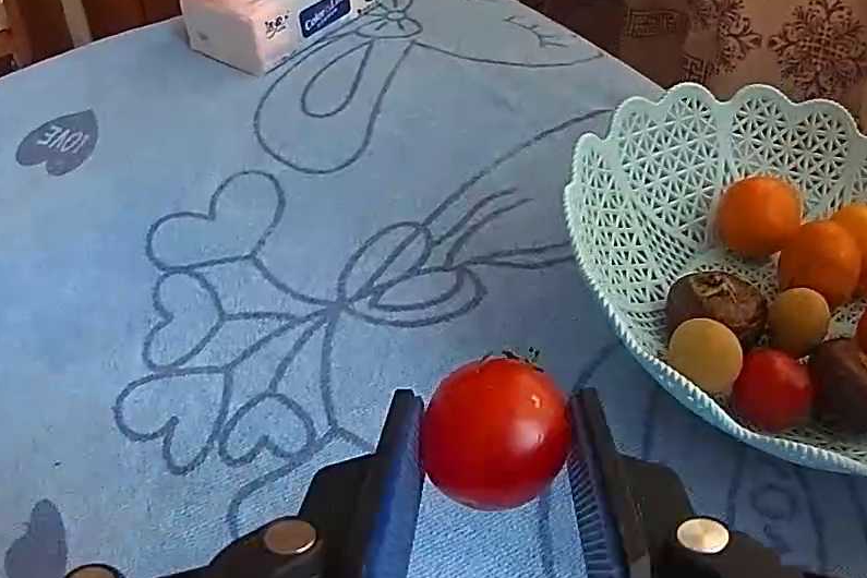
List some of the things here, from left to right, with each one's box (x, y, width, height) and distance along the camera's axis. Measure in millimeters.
1. yellow-green round fruit: [666, 317, 78, 80], 224 mm
2. orange fruit: [714, 176, 89, 82], 286 mm
3. yellow-green round fruit: [768, 287, 63, 70], 239 mm
4. orange fruit: [776, 219, 86, 90], 254 mm

